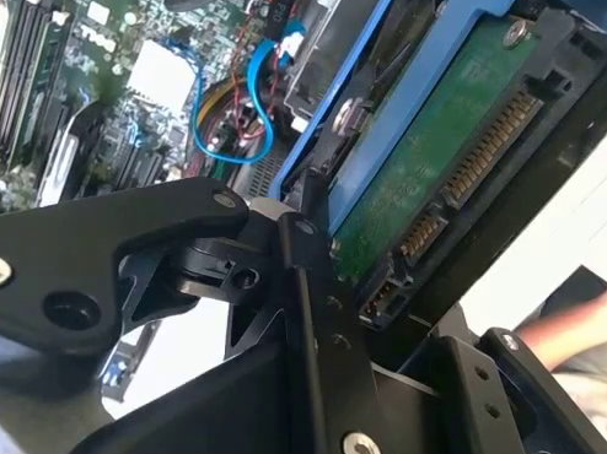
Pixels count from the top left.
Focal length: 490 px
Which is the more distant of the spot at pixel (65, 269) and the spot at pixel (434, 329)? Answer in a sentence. The spot at pixel (434, 329) lies farther out.
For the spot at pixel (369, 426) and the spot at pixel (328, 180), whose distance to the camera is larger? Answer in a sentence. The spot at pixel (328, 180) lies farther out.
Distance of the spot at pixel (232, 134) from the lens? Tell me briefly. Roughly 0.394 m from the viewpoint.
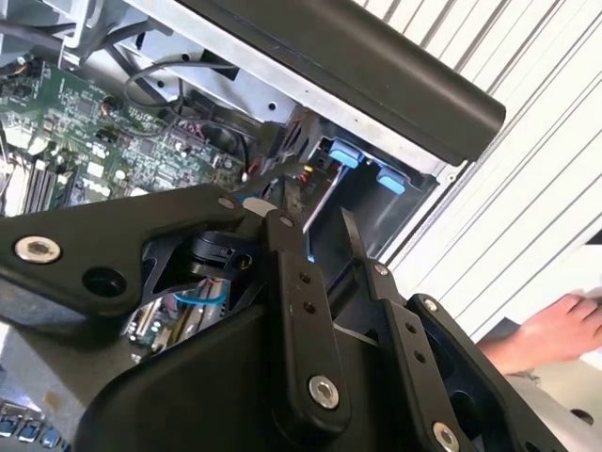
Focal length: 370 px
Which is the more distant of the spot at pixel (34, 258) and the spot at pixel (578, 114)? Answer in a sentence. The spot at pixel (578, 114) lies farther out.
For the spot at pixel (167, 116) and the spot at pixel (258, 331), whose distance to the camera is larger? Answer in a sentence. The spot at pixel (167, 116) lies farther out.
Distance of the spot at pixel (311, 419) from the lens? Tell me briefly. Roughly 0.060 m from the viewpoint.
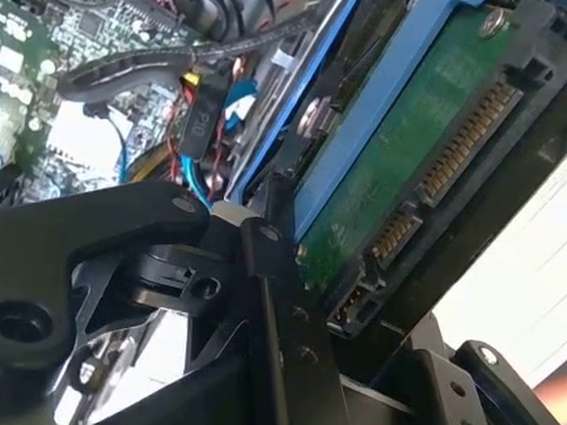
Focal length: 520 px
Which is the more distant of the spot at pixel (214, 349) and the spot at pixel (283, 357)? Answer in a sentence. The spot at pixel (214, 349) lies farther out.
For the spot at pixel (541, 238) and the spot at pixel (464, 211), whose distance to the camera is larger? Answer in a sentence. The spot at pixel (541, 238) lies farther out.
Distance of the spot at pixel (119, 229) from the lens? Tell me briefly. Roughly 0.093 m from the viewpoint.
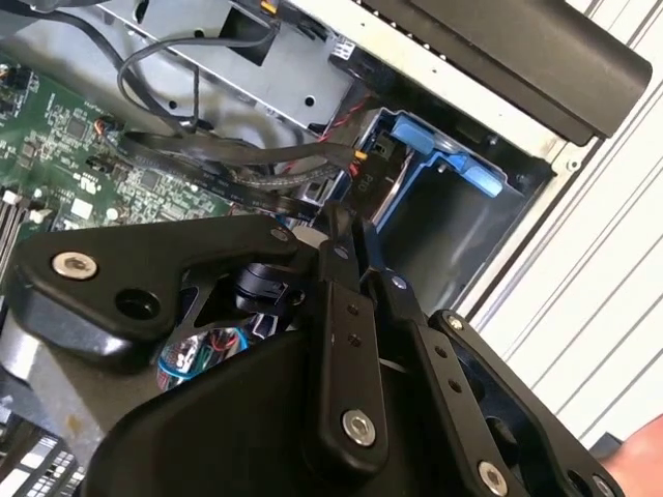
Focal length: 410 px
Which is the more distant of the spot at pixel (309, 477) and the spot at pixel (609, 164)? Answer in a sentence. The spot at pixel (609, 164) lies farther out.
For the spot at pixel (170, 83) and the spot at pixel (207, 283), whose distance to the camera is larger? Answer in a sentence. The spot at pixel (170, 83) lies farther out.
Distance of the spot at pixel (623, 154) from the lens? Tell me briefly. Roughly 0.305 m from the viewpoint.
